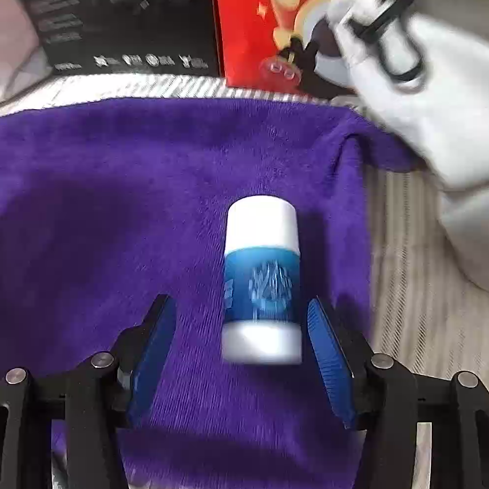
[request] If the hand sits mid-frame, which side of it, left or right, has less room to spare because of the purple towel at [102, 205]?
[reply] left
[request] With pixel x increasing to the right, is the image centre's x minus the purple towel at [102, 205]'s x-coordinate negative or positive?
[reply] positive
